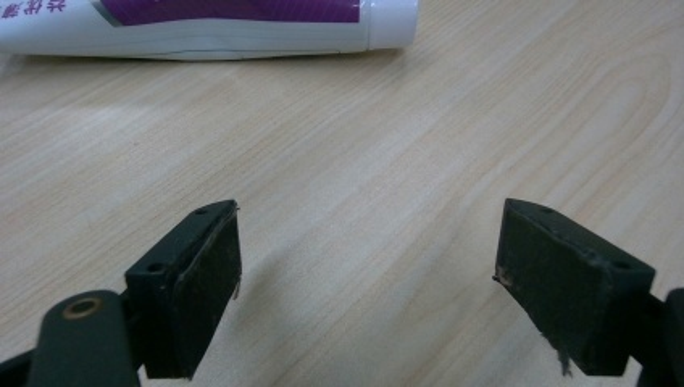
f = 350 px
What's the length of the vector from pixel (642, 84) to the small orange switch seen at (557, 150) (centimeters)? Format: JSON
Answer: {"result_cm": null}
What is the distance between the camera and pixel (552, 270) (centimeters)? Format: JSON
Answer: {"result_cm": 7}
